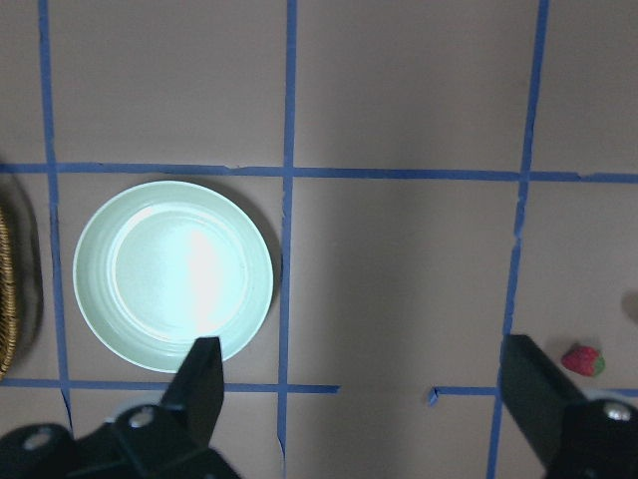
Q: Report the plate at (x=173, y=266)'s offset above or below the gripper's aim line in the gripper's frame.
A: down: 5.5 cm
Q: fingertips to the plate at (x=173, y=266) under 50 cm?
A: yes
